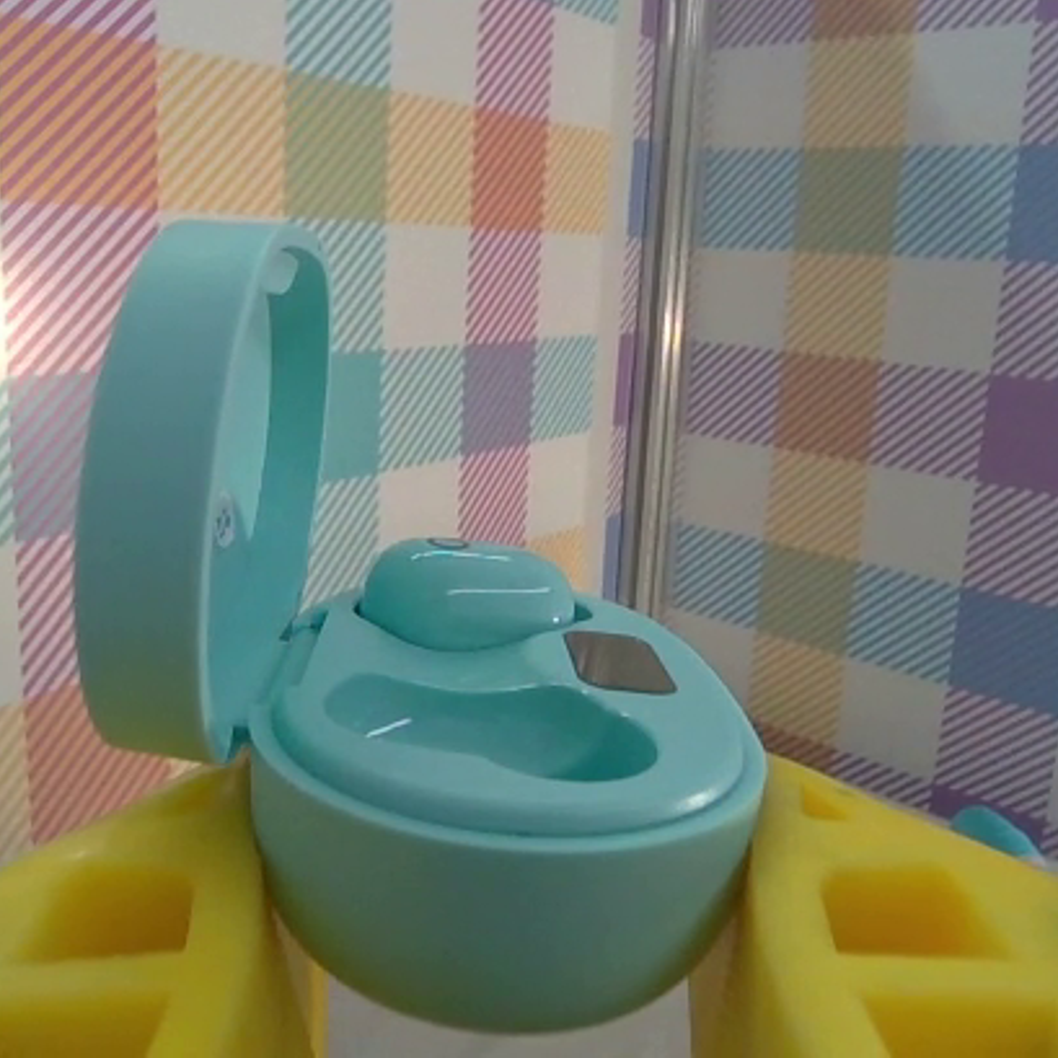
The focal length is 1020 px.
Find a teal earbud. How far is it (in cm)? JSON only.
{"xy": [443, 593], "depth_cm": 9.2}
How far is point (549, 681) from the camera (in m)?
0.082
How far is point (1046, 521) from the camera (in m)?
0.787
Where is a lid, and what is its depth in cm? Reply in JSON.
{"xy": [208, 412], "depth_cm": 6.0}
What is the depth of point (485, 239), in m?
0.781
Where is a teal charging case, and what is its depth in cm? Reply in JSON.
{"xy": [505, 779], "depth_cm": 6.5}
